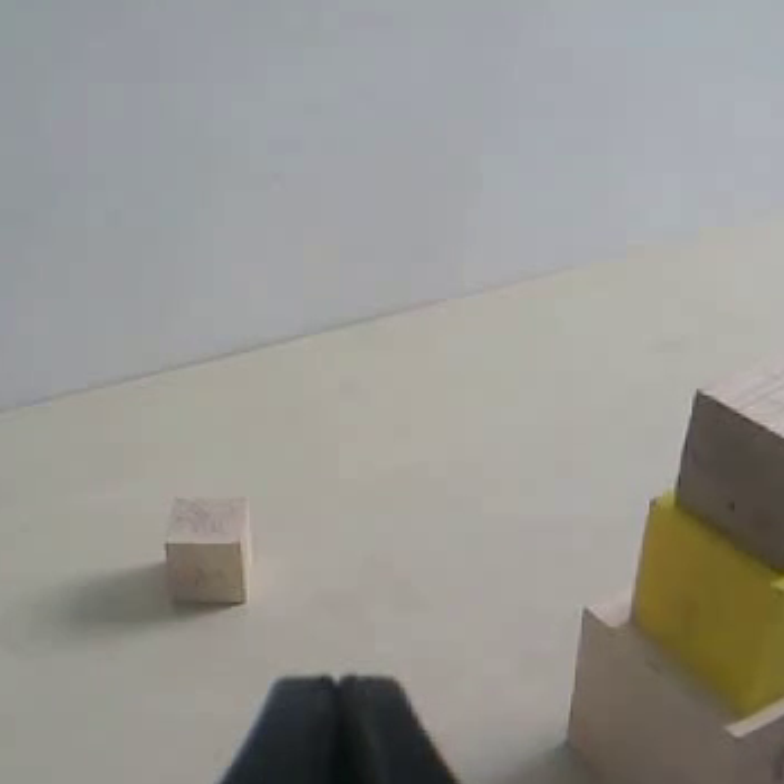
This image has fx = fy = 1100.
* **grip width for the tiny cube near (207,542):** 4.2cm
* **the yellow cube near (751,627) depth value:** 37.9cm
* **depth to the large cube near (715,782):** 40.9cm
